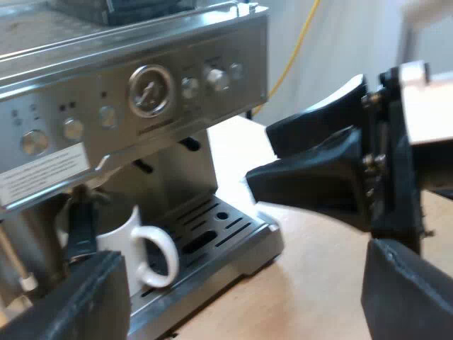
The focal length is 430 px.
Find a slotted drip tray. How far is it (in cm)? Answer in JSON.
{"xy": [224, 244], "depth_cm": 53.3}
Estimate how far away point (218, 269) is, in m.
0.507
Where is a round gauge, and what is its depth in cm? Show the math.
Location: (151, 85)
Edges: (151, 65), (151, 117)
Size in the image = 117 - 65 = 52 px
Actual size ≈ 4.4 cm
Depth = focal length × actual size / size in the image = 430 × 4.4 / 52 = 36.4 cm
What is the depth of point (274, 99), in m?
1.730
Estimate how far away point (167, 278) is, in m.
0.457
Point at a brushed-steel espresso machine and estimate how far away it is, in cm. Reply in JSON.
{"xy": [109, 106], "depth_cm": 34.2}
